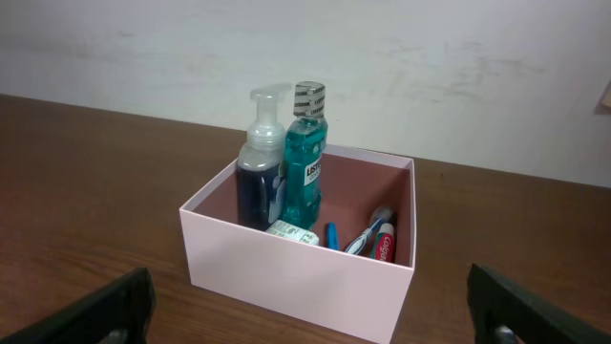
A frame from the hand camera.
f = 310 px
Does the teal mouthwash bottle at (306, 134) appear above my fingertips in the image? Yes.
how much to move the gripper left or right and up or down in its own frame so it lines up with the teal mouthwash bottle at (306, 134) Right 0.3 centimeters, down 2.6 centimeters.
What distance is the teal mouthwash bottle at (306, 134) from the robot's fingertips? 23.1 centimeters.
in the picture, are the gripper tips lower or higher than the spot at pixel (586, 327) Higher.
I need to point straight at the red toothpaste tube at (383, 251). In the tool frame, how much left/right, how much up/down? Right 8.8 centimeters, down 15.2 centimeters.
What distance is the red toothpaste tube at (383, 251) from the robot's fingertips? 26.8 centimeters.
